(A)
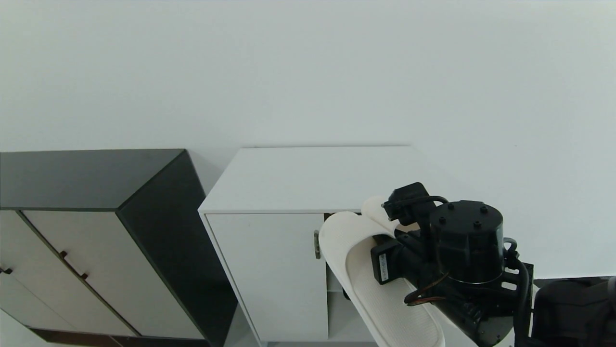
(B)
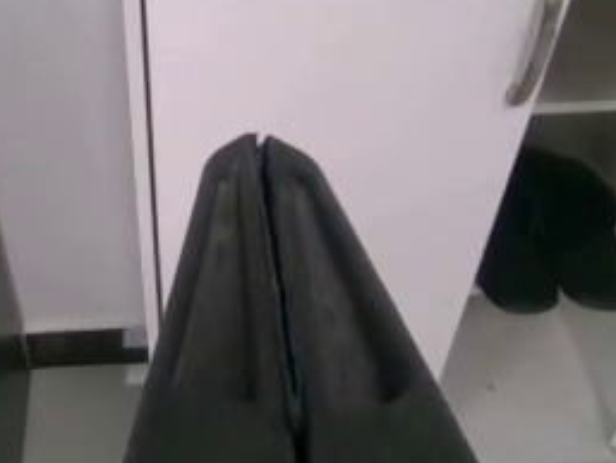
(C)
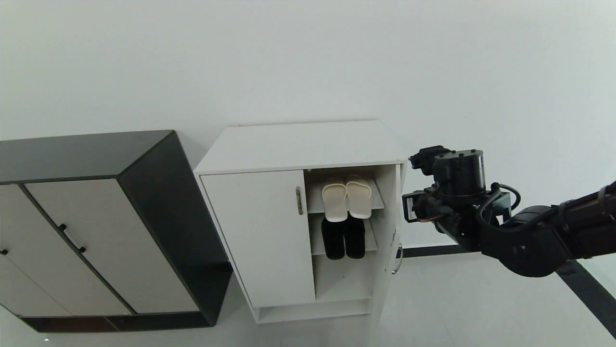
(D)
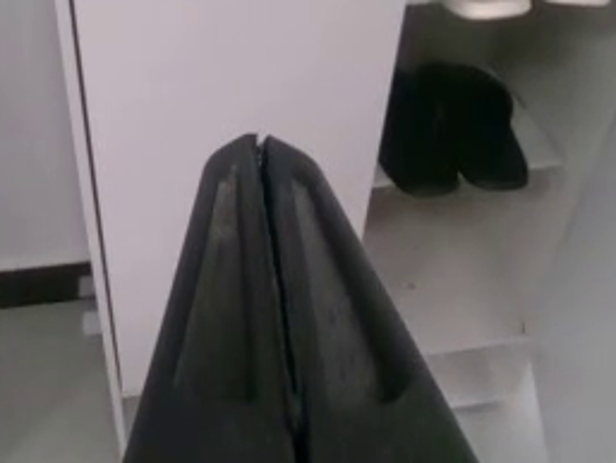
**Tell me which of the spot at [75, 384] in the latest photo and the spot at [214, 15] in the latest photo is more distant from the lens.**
The spot at [75, 384] in the latest photo

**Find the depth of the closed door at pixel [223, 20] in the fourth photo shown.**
513 mm

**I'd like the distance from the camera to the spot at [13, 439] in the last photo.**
855 mm

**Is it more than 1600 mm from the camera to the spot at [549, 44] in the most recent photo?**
No

